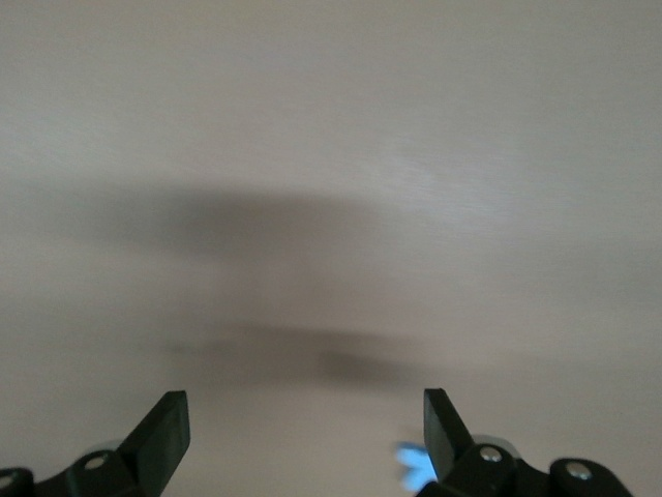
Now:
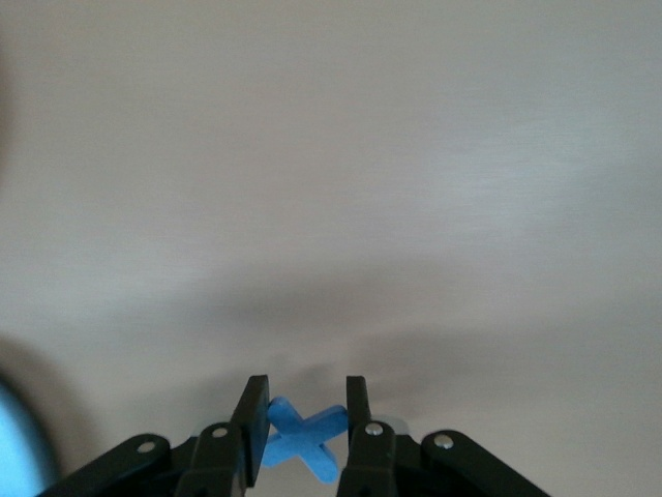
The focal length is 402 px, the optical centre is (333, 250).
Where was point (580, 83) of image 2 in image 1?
[300, 122]
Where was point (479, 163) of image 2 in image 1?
[193, 159]
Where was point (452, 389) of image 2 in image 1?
[112, 344]
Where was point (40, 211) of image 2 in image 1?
out of view
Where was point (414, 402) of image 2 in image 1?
[78, 344]
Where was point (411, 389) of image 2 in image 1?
[78, 333]
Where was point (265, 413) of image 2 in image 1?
on the gripper
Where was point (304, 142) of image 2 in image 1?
[44, 78]
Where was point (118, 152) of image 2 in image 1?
out of view
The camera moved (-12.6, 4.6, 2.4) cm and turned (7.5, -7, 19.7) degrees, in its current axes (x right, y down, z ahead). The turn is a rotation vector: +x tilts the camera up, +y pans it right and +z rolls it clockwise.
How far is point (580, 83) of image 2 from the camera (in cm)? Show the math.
In image 1: (300, 122)
Lens distortion: small
Without the rotation = (300, 122) rotated by (-7.5, 7, -19.7) degrees = (318, 187)
Parallax in x = 318 - 580 = -262 px
Pixels from centre = 318 - 333 = -15 px
Depth = (focal length * move right - pixels from centre * move ahead) / parallax = (402 * (-12.6) - (-15) * 2.4) / (-262) = (-5065.2 - (-36)) / (-262) = -5029.2 / (-262) = 19.2 cm
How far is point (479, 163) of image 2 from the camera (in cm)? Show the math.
In image 1: (193, 159)
Lens distortion: small
Without the rotation = (193, 159) rotated by (-7.5, 7, -19.7) degrees = (234, 256)
Parallax in x = 234 - 479 = -245 px
Pixels from centre = 234 - 333 = -99 px
Depth = (focal length * move right - pixels from centre * move ahead) / parallax = (402 * (-12.6) - (-99) * 2.4) / (-245) = (-5065.2 - (-237.6)) / (-245) = -4827.6 / (-245) = 19.7 cm
